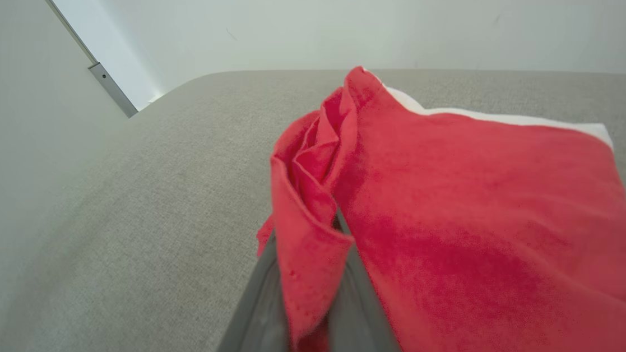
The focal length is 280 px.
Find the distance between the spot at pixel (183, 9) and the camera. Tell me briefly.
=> About 0.731 metres.
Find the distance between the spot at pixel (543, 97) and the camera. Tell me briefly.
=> About 0.220 metres.
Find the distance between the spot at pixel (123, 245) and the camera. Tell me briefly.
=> About 0.260 metres.
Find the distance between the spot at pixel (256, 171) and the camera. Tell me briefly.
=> About 0.265 metres.
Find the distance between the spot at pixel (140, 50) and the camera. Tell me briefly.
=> About 0.942 metres.
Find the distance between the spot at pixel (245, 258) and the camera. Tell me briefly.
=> About 0.191 metres.
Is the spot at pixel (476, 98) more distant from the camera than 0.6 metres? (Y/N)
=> N
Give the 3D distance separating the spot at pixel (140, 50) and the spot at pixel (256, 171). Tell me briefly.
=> Looks like 0.953 metres.
